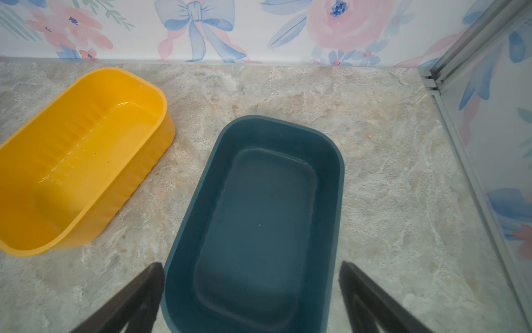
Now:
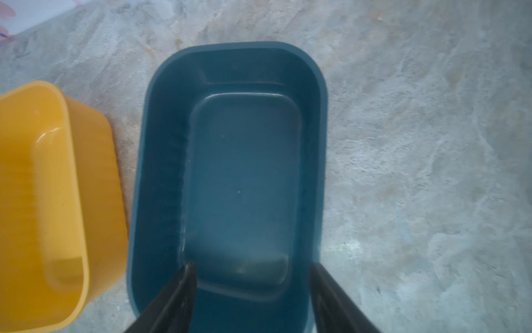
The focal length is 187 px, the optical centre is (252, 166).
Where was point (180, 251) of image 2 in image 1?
[196, 265]
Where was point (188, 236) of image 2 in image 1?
[206, 255]
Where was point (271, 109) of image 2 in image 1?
[295, 169]
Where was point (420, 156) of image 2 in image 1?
[395, 230]
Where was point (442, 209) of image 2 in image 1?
[410, 274]
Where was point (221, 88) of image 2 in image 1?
[263, 145]
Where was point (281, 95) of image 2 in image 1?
[306, 163]
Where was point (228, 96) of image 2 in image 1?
[266, 152]
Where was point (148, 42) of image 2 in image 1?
[212, 99]
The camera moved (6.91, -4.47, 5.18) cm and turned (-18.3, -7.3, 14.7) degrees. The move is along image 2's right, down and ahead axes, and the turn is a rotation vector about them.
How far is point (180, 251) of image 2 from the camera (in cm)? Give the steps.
In image 1: (196, 265)
Lens distortion: small, but non-square pixels can throw off triangulation
Estimated depth ≈ 22.6 cm
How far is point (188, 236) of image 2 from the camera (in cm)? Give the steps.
In image 1: (206, 255)
Lens distortion: small
Corrected for the turn = (206, 255) rotated by (18.3, 7.3, -14.7) degrees = (248, 194)
Parallax in x = 248 − 188 = 60 px
Pixels from centre = 248 − 252 = -4 px
Depth = (focal length × move right − pixels from centre × move ahead) ÷ parallax = (187 × 6.91 − (-4) × 5.18) ÷ 60 = (1292.17 − (-20.72)) ÷ 60 = 1312.89 ÷ 60 = 21.9 cm
